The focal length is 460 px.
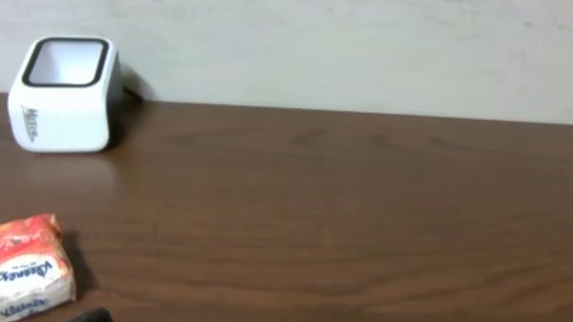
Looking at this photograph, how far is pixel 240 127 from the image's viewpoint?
0.565 m

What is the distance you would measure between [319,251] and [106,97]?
0.275m

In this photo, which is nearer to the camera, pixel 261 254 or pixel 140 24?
pixel 261 254

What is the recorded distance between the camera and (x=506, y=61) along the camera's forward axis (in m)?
0.575

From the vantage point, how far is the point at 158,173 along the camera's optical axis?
0.472 metres

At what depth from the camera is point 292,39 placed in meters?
0.580

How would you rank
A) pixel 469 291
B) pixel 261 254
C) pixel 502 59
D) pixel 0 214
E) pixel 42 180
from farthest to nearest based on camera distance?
pixel 502 59 → pixel 42 180 → pixel 0 214 → pixel 261 254 → pixel 469 291

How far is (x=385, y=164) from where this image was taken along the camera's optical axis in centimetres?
49.4

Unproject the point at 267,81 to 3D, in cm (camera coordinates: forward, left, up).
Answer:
(60.7, 2.3, 10.1)

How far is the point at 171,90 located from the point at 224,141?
0.135 metres

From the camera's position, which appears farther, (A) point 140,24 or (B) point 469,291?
(A) point 140,24

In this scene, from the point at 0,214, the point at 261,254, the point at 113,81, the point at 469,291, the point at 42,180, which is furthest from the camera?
the point at 113,81

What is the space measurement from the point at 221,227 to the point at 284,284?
0.086m

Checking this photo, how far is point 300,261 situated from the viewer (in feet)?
1.175

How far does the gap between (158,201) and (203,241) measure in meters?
0.073

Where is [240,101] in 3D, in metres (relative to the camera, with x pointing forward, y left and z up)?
(0.622, 0.059, 0.077)

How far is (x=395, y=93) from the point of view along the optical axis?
60.3 centimetres

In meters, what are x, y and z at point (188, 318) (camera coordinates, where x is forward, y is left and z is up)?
(0.309, 0.063, -0.104)

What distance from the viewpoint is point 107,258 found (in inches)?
14.20

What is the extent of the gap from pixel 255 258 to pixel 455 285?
154 millimetres

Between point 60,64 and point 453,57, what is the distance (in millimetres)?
454

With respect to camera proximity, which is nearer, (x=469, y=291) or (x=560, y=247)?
(x=469, y=291)

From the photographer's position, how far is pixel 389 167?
0.488 metres
